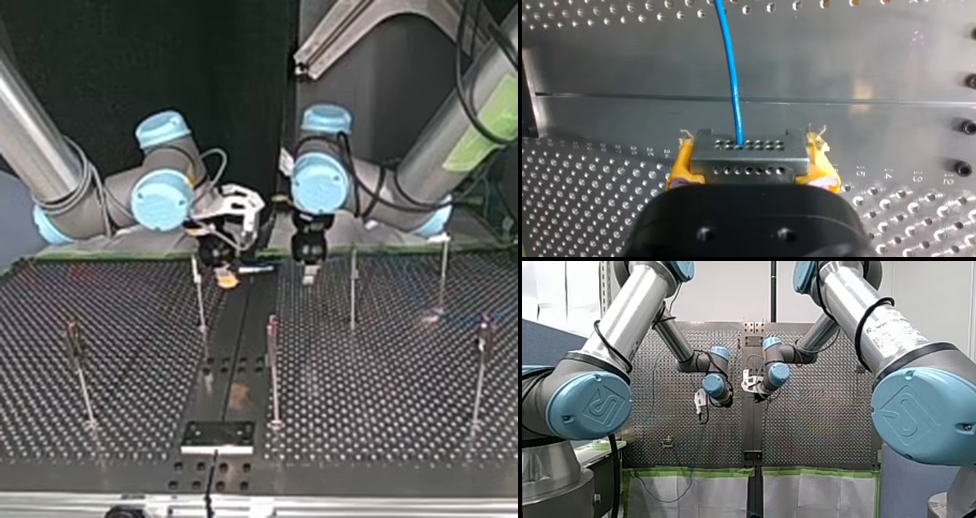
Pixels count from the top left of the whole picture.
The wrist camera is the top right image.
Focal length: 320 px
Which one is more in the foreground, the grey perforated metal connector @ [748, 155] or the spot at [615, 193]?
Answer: the grey perforated metal connector @ [748, 155]
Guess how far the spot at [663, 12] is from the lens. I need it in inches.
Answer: 10.9 in from the camera.
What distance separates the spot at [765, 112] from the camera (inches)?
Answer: I'd say 10.6 in.
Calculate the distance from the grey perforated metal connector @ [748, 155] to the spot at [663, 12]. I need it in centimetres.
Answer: 20.9 cm or so.
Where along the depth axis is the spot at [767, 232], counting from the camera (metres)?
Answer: Estimated at 0.072 m.
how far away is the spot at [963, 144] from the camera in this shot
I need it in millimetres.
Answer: Approximately 222 mm.
